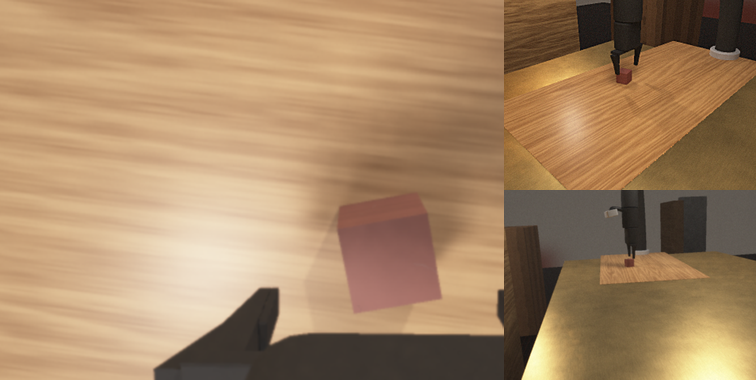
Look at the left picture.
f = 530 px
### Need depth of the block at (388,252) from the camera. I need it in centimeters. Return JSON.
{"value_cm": 16.2}

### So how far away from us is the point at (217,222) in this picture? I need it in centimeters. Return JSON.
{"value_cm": 20.1}

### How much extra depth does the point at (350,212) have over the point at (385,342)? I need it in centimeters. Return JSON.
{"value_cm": 8.1}

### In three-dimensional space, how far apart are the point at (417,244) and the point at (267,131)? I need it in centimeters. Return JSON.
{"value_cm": 6.6}

